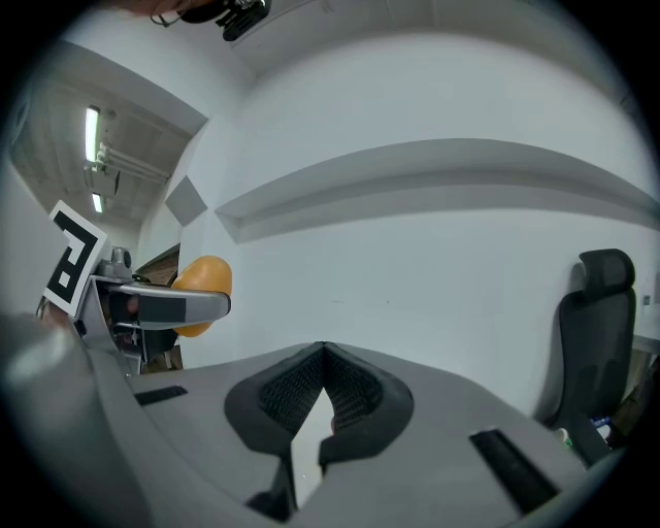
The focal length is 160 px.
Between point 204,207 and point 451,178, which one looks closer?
point 451,178

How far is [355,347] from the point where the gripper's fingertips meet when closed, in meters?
0.451

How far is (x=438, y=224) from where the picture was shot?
421 mm

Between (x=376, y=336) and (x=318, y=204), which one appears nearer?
(x=376, y=336)

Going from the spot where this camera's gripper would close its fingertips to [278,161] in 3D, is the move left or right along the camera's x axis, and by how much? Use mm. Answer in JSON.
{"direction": "left", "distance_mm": 181}

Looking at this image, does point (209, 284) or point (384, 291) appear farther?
point (384, 291)

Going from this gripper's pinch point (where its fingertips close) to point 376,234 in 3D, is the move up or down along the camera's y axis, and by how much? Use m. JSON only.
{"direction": "up", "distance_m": 0.153}

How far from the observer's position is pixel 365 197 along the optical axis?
0.519m

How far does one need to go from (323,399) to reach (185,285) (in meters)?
0.463

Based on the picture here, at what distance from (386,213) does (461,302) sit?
36.5 cm

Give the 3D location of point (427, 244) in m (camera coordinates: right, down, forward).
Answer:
(0.299, -0.061, 0.431)

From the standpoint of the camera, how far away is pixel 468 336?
351mm

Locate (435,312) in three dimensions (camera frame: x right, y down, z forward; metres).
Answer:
(0.316, 0.144, 0.403)

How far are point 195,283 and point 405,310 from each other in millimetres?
497

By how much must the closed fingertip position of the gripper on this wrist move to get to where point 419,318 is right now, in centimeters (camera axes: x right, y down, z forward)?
(27.7, 10.9, 31.5)

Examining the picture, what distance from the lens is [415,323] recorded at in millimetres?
424

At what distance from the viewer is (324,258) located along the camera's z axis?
56.2 centimetres

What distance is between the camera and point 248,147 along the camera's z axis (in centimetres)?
61.1

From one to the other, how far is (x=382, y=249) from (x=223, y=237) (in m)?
0.760

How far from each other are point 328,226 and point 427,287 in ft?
1.289

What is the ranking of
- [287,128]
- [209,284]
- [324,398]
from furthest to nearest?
[287,128] → [324,398] → [209,284]

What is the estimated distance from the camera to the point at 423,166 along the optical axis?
0.416 m

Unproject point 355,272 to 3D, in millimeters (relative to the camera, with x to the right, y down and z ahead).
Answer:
(85, 26, 514)

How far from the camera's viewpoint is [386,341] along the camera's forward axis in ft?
1.482

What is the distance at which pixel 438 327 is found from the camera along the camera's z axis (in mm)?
394

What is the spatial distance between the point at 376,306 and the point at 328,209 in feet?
1.276

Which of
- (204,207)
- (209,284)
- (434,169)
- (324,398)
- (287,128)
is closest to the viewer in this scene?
(209,284)
